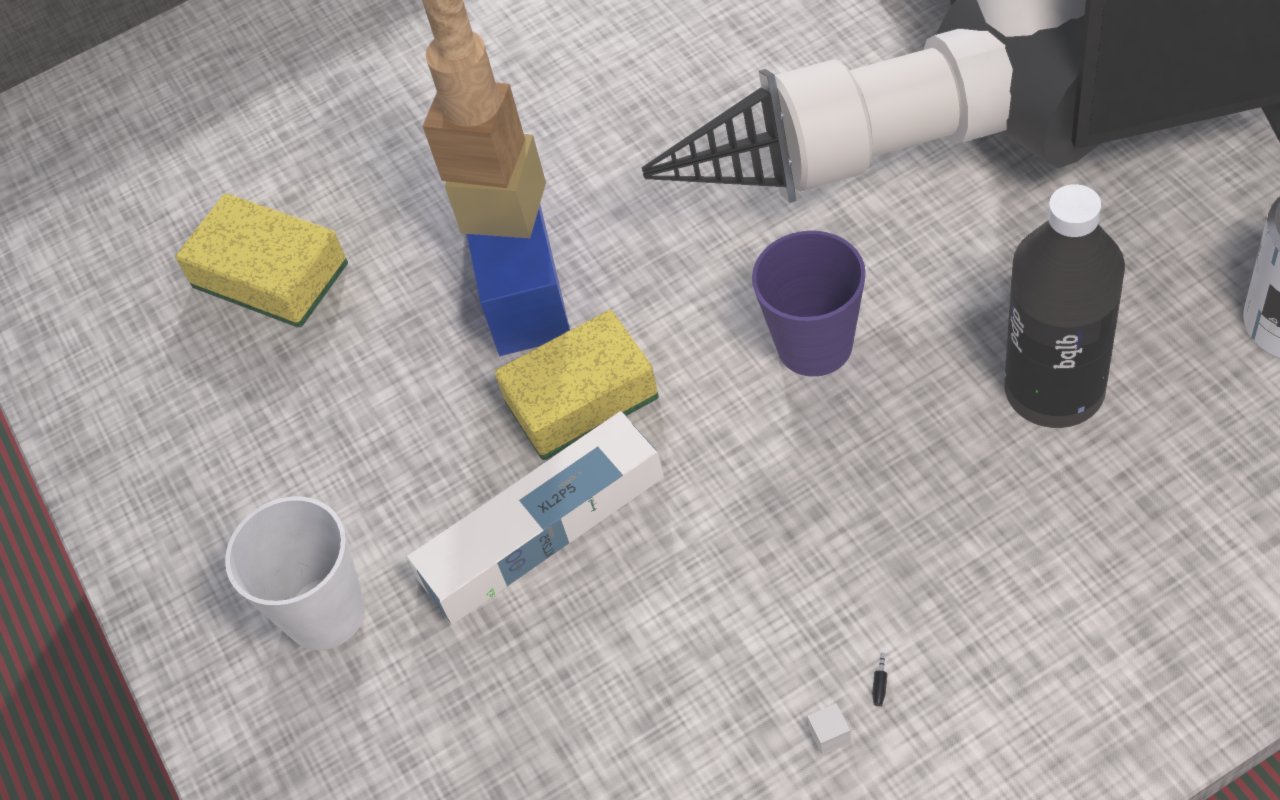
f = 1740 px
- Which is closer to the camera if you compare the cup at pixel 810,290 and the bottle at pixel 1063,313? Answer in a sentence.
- Of the cup at pixel 810,290 and the bottle at pixel 1063,313, the lower depth value goes to the bottle.
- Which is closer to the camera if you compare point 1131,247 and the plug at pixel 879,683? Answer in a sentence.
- Of point 1131,247 and the plug at pixel 879,683, the lower depth value goes to the plug at pixel 879,683.
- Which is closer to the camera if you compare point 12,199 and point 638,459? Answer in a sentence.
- Of point 12,199 and point 638,459, the lower depth value goes to point 638,459.
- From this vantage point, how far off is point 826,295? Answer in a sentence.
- The range from the camera to point 826,295 is 1.24 m.
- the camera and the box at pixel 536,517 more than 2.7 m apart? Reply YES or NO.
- NO.
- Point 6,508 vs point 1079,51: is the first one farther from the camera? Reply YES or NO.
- YES.
